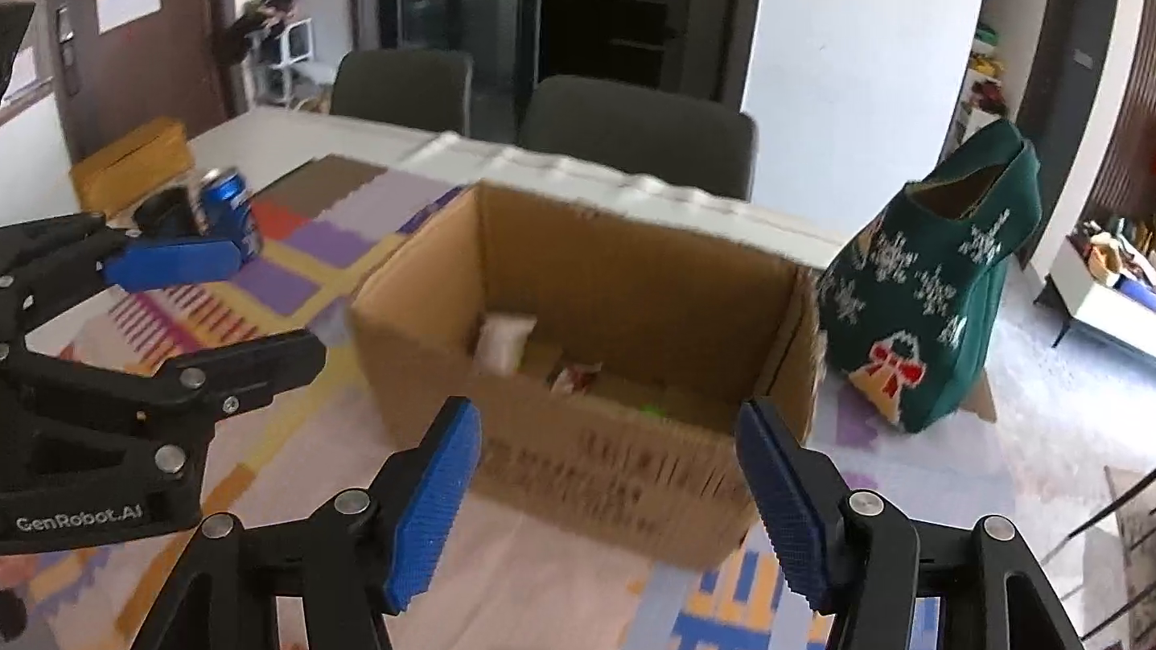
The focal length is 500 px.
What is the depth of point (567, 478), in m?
0.237
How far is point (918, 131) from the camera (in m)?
1.146
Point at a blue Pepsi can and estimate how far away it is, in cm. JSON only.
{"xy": [223, 197], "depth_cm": 41.3}
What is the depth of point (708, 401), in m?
0.369
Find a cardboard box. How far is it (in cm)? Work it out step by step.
Pixel: (692, 324)
Endpoints: (531, 512), (631, 219)
Size in the image = √((631 - 531)² + (512 - 219)²) = 310 px
Real size ≈ 19.3 cm
Depth = focal length × real size / size in the image = 500 × 19.3 / 310 = 31.1 cm
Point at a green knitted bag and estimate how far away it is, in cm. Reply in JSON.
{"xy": [911, 291], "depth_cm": 32.3}
